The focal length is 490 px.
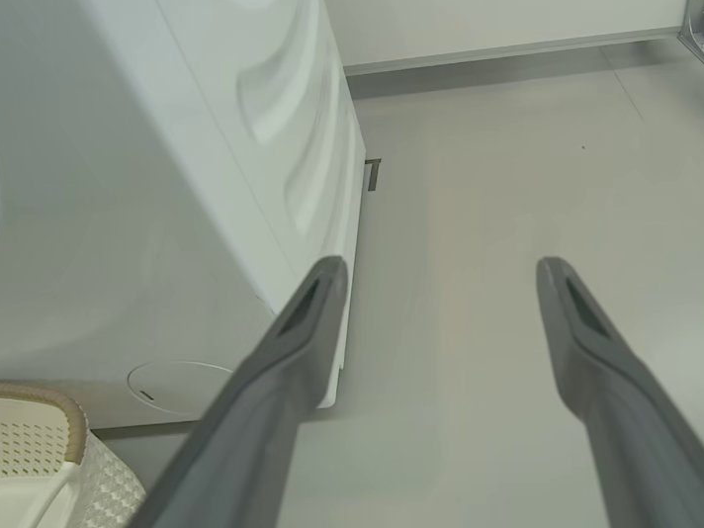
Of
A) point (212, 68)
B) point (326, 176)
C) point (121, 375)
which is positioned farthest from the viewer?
point (326, 176)

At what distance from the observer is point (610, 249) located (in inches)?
20.08

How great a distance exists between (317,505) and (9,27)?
1.200 feet

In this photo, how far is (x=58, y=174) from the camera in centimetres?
26.1

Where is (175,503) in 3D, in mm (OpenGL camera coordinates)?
(-22, -30, -63)

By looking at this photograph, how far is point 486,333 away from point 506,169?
0.921ft

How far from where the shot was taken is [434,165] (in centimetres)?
70.1

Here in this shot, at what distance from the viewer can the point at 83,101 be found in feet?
0.76

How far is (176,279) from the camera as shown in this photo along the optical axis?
1.037ft

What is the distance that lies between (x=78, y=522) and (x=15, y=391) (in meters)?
0.12

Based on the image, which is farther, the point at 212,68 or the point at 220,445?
the point at 212,68

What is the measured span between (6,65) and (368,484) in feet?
1.17

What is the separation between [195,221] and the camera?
0.28 metres

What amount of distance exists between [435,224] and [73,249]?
1.345 ft

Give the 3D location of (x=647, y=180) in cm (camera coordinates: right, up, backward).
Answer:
(37.0, 10.6, -56.9)

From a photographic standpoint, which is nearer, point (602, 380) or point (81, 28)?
point (602, 380)

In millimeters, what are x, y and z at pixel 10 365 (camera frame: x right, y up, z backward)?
(-254, -76, -396)

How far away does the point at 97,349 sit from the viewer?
1.230 feet

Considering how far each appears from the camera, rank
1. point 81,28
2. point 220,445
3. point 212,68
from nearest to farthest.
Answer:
1. point 220,445
2. point 81,28
3. point 212,68

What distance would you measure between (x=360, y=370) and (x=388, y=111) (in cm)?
53.0

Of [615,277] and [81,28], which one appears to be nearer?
[81,28]

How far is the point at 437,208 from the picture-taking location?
634mm

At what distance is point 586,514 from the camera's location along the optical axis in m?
0.33
